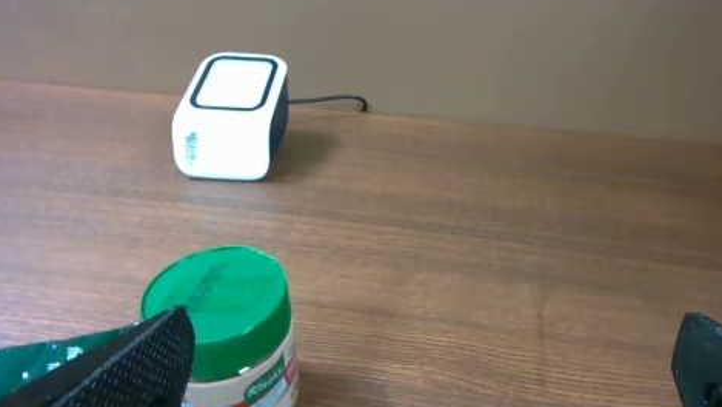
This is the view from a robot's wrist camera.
How far does the hand have to reach forward to get level with the green-lidded jar seen at x=220, y=330?

3.5 inches

How far do I need to slide sideways to line up with the scanner seen at x=231, y=119?

7.4 inches to the left

Along the approach direction, how far must the gripper still advance to reach the scanner seen at x=231, y=119?

13.9 inches

